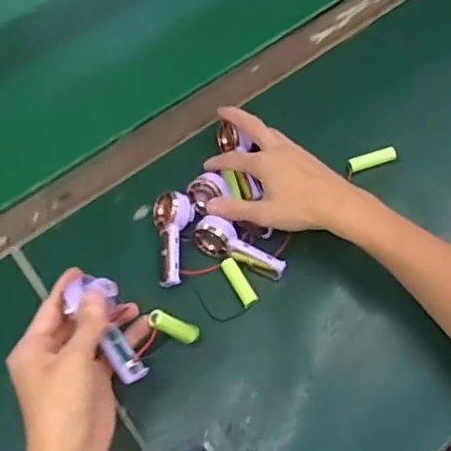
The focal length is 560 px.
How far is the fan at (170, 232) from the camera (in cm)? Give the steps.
Endpoints: (173, 191), (173, 286)
Actual size ≈ 9.3 cm
Size in pixels = 286 - 191 = 95 px
Distance = focal length · actual size / size in pixels = 560 · 9.3 / 95 = 54.8 cm
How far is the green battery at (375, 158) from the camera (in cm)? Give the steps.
Endpoints: (348, 168), (397, 152)
Actual size ≈ 5.5 cm
Size in pixels = √((397 - 348)² + (168 - 152)²) = 52 px
Distance = focal length · actual size / size in pixels = 560 · 5.5 / 52 = 59.2 cm
